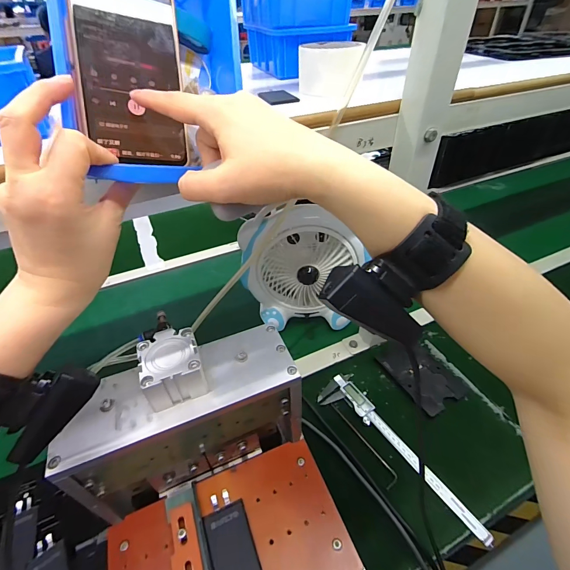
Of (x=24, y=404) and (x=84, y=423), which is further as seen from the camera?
(x=84, y=423)

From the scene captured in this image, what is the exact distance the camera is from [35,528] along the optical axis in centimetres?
44.2

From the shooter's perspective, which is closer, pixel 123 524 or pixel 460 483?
pixel 123 524

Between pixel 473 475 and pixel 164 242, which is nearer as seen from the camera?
pixel 473 475

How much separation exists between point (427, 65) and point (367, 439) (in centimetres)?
51.4

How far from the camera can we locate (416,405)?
0.553 m

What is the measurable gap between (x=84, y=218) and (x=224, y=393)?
7.64 inches

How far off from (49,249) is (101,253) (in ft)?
0.112

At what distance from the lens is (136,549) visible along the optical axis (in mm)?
337

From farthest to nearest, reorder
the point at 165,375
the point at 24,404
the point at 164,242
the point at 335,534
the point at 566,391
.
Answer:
the point at 164,242
the point at 335,534
the point at 165,375
the point at 24,404
the point at 566,391

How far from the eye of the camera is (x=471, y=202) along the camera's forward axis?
1.346 metres

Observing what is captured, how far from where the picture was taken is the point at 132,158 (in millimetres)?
257

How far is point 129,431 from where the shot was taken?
0.289 m

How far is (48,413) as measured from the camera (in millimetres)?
243

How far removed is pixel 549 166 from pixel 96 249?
218.4 centimetres

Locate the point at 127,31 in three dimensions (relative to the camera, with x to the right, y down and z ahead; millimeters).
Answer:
(-123, -197, 252)

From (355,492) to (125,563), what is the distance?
0.952ft

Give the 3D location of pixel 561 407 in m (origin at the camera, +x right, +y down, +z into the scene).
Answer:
(0.173, 0.076, 0.205)

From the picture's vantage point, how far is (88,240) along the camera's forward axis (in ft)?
0.739

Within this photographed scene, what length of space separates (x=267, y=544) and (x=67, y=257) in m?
0.330

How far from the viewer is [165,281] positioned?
84.6 cm

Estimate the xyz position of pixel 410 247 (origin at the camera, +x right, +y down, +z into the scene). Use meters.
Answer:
(0.074, -0.022, 0.192)

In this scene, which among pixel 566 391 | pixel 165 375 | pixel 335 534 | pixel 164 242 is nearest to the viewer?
pixel 566 391
